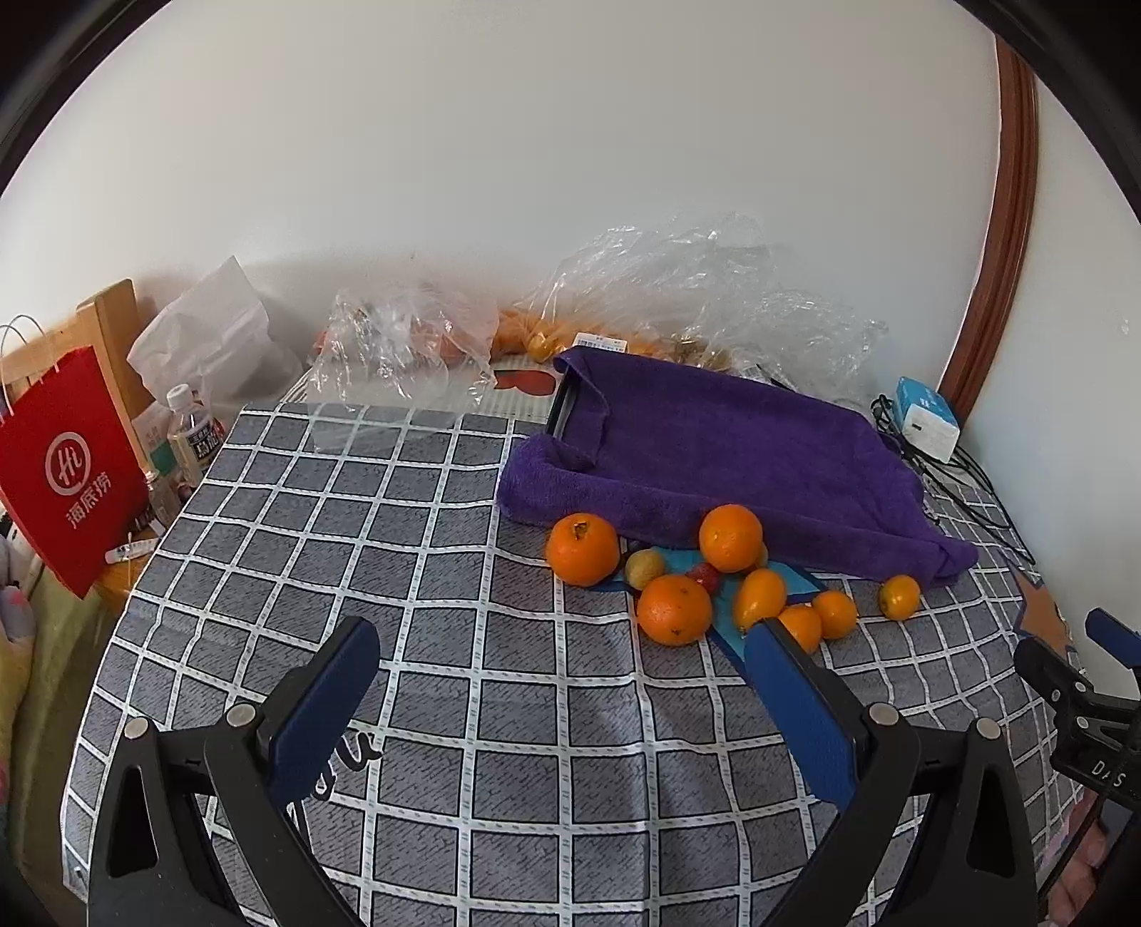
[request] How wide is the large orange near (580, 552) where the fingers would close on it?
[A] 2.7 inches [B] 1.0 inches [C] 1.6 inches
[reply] [C]
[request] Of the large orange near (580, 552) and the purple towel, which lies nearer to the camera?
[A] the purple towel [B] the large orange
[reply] [B]
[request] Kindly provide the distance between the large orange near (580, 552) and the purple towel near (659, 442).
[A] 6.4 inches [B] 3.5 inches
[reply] [A]
